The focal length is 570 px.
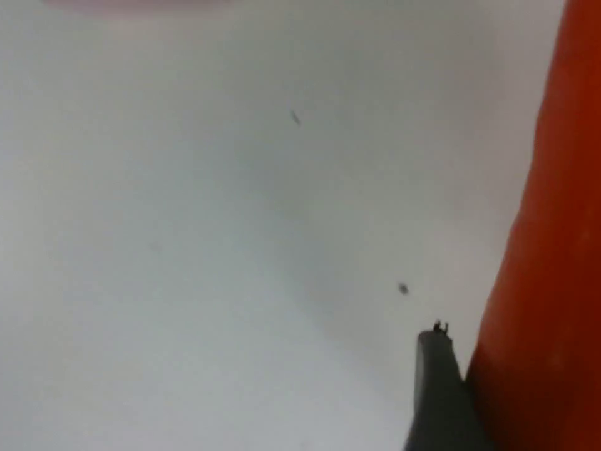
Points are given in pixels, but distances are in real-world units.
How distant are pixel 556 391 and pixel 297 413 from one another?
0.10 m

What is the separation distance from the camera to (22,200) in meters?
0.16

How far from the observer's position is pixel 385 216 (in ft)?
0.48

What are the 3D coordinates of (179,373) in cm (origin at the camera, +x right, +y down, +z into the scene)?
(-3.6, 4.5, 17.2)

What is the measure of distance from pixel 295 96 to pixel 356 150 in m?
0.02

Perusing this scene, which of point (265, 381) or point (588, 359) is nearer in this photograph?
point (588, 359)

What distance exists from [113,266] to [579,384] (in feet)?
0.40

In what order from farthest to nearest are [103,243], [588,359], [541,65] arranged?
[103,243] → [541,65] → [588,359]

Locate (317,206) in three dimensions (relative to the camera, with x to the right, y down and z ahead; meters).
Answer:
(0.004, -0.005, 0.149)

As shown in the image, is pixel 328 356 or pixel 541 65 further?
pixel 328 356

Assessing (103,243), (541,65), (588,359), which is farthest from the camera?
(103,243)

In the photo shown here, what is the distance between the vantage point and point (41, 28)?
0.445 feet

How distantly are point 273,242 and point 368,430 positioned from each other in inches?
2.52

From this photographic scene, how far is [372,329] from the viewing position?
0.516 feet

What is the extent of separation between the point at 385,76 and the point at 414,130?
1.5 cm

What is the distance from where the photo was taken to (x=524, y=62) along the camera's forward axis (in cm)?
12.7

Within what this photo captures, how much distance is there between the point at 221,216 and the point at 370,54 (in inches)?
2.22

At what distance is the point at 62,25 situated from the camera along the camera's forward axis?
0.444 ft

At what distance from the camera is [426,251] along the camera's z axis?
0.482 ft

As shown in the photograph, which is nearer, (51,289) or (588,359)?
(588,359)

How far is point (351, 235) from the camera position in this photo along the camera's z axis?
15.0 cm

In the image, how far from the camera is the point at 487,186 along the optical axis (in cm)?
13.8

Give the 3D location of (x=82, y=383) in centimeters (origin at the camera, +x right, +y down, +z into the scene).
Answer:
(-6.7, 4.9, 17.9)
